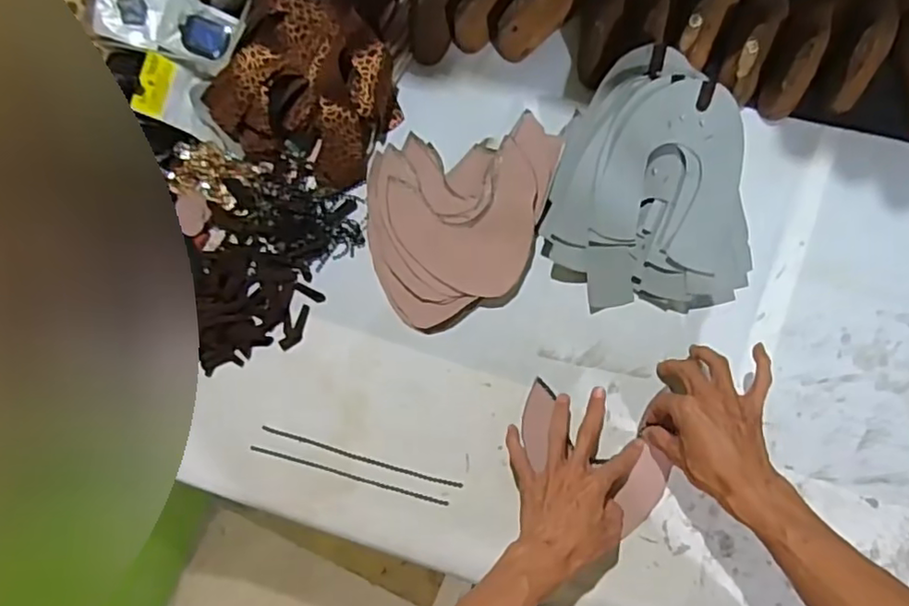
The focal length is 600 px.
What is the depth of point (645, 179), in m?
0.569
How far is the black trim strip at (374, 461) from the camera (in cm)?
67.1
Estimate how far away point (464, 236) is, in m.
0.654
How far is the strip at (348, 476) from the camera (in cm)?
66.7
